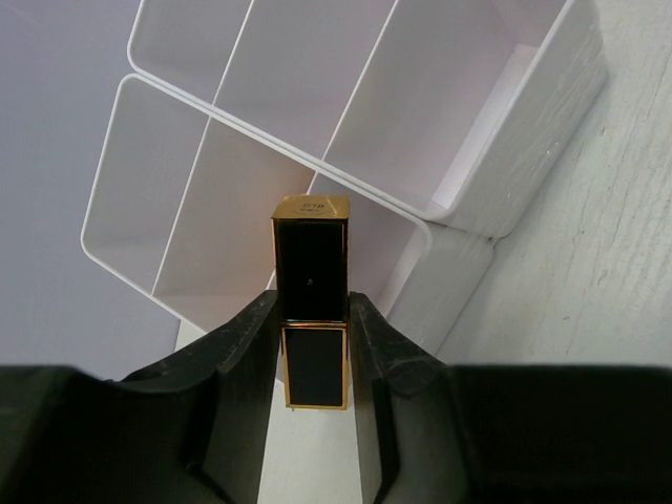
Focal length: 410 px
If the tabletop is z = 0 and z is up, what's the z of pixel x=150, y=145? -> about 11.6 centimeters
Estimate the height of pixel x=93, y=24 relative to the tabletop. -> about 11.5 centimeters
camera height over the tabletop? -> about 20.9 centimeters
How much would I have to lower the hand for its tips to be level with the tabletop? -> about 10.0 centimeters
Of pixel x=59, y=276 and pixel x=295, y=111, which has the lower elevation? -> pixel x=295, y=111
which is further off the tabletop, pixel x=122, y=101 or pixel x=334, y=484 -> pixel x=122, y=101
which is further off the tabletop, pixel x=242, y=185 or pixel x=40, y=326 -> pixel x=40, y=326
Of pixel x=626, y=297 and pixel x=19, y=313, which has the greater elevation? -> pixel x=19, y=313
